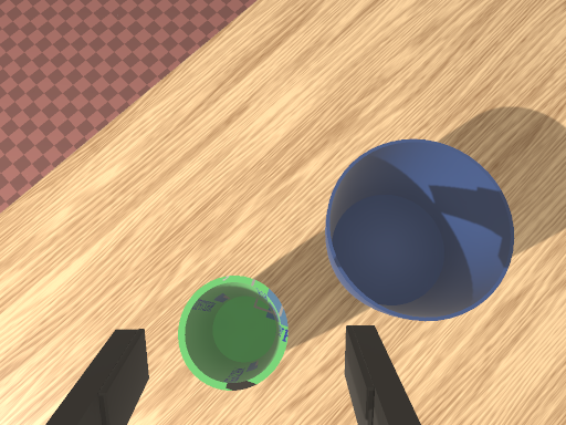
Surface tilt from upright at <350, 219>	90 degrees
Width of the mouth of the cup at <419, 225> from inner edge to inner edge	9 centimetres
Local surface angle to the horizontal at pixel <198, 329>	85 degrees
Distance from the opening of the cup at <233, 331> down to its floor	5 centimetres
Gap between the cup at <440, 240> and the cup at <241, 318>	3 centimetres
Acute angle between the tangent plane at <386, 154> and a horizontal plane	87 degrees
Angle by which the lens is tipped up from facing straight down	14 degrees
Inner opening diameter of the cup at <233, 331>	5 centimetres
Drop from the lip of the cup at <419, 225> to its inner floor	7 centimetres
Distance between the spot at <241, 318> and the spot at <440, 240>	14 centimetres
